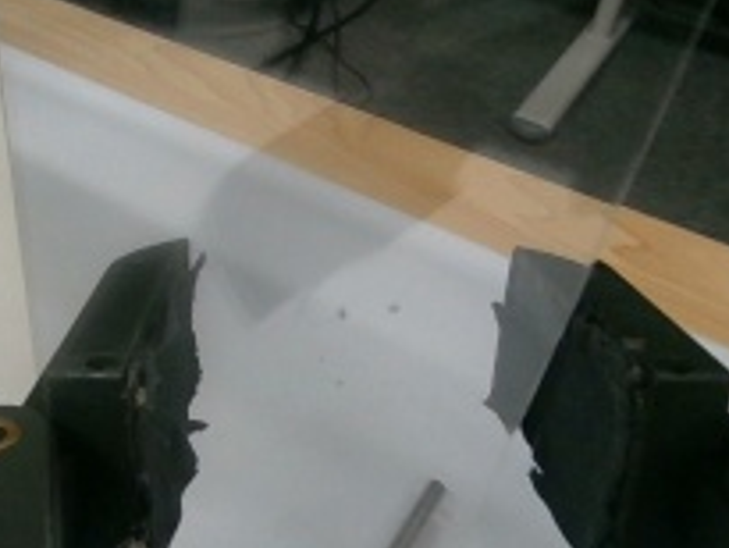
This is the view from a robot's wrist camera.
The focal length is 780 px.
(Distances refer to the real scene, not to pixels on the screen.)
The vector from the spot at pixel [76, 478] to the spot at pixel [87, 361] has a length of 0.01 meters.
A straight line from the spot at pixel [698, 425] to the spot at pixel [136, 514] would be 0.05 meters long.
In camera coordinates, the spot at pixel [727, 467] has a depth of 0.07 meters.
The spot at pixel [698, 425] has a depth from the camera of 0.08 meters.
Relative to the camera, the spot at pixel [76, 478] sits at a depth of 0.07 meters.
The z-distance from the camera to the spot at pixel [136, 514] is 0.08 meters.
